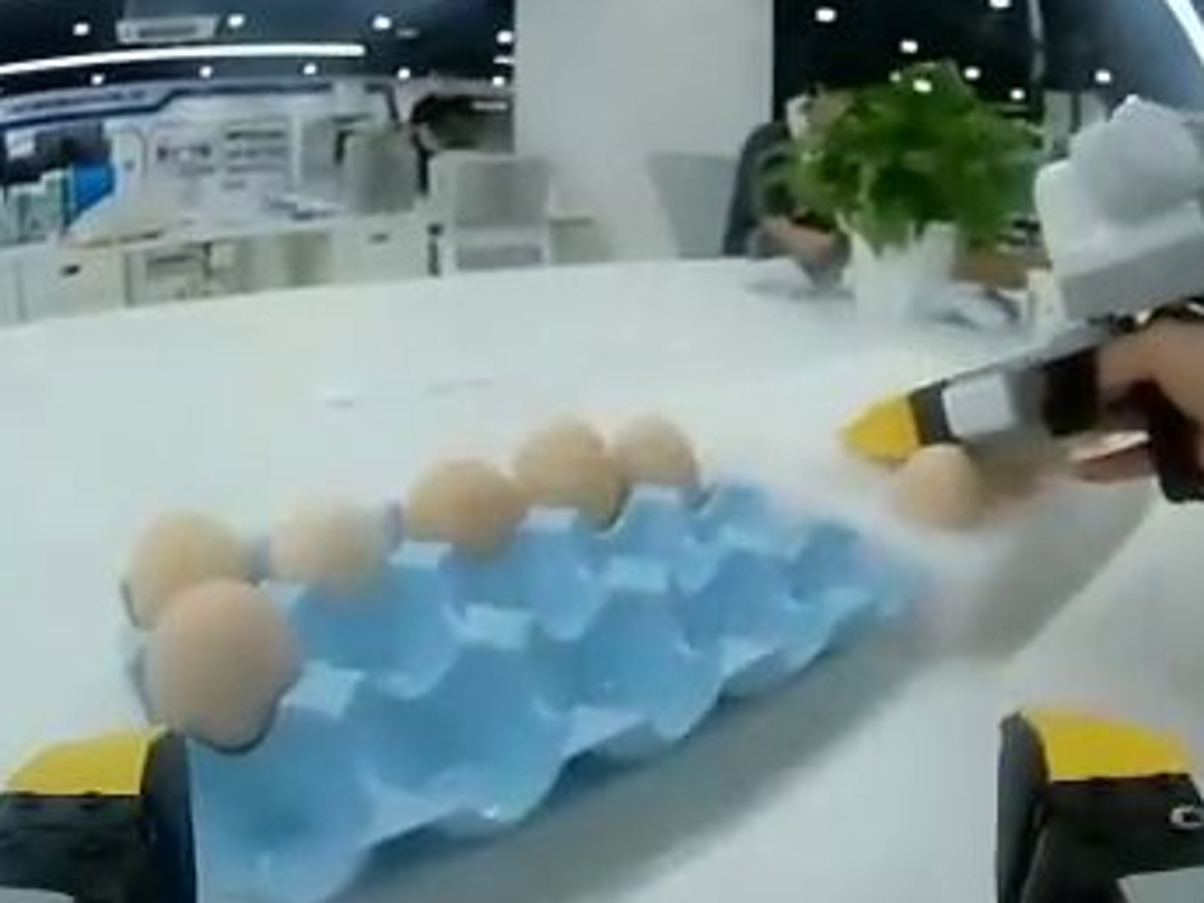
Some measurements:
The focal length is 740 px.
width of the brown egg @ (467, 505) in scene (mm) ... 36
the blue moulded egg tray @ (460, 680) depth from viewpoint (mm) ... 176
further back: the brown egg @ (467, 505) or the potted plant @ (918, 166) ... potted plant
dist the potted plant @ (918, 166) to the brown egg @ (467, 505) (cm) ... 76.9
